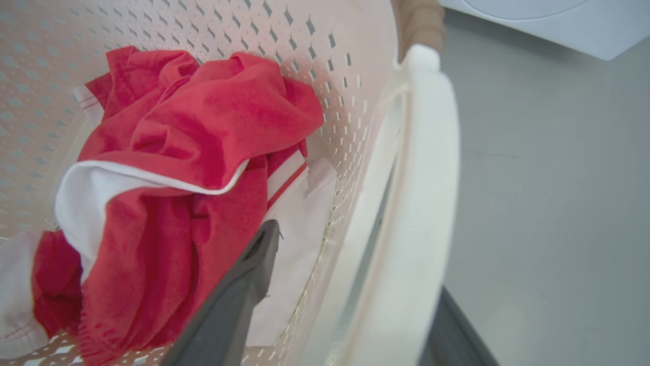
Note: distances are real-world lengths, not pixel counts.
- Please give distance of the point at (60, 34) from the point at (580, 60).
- Roughly 41.0 cm.
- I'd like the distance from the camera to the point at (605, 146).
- Roughly 19.6 cm.
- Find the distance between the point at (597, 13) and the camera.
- Roughly 14.5 cm.
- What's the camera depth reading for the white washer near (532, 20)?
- Roughly 16.7 cm.
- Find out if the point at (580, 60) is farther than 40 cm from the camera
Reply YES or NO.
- NO.
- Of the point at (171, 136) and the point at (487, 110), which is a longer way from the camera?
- The point at (487, 110).
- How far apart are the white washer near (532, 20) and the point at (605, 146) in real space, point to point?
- Roughly 12.4 cm.
